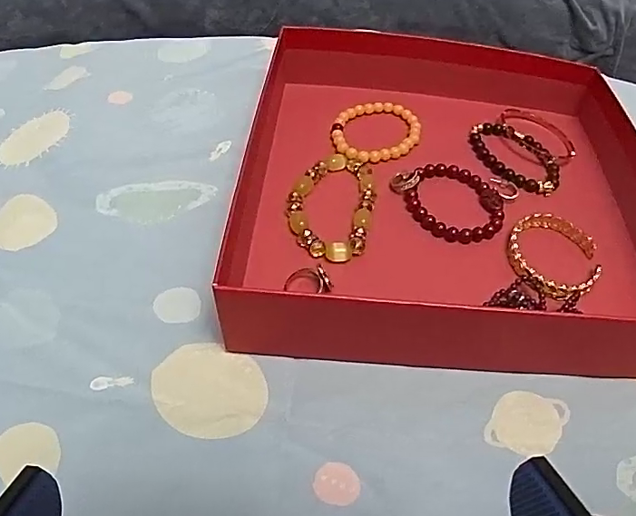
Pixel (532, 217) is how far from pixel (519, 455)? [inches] It comes to 5.8 in.
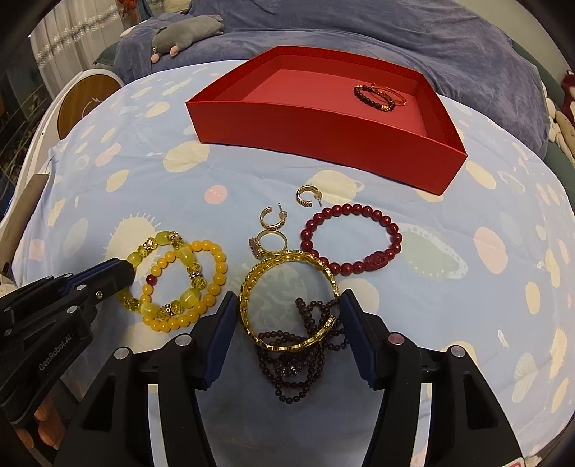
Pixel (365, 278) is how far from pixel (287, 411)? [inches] It comes to 3.6 in.
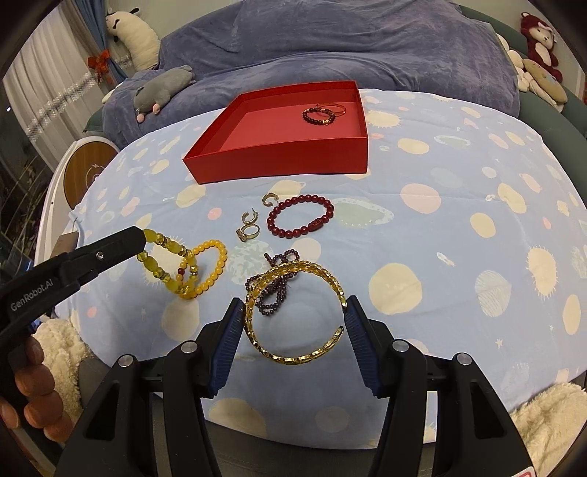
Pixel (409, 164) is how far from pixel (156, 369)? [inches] It comes to 12.3 in.
